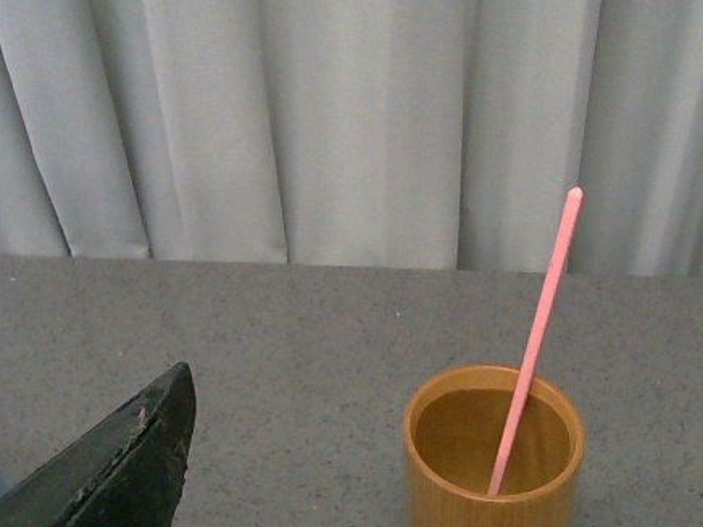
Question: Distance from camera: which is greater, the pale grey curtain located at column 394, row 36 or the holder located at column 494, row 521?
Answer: Probably the pale grey curtain.

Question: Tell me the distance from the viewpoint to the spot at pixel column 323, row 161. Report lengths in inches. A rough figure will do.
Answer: Roughly 24 in from the viewpoint.

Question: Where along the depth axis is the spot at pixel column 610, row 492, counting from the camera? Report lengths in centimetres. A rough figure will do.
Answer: Maybe 41 cm.

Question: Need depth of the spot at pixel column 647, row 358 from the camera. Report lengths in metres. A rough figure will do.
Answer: It's about 0.51 m away.

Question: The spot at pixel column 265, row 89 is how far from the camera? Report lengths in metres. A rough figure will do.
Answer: That's 0.56 m.

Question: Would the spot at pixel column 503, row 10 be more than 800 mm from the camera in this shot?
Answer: No.

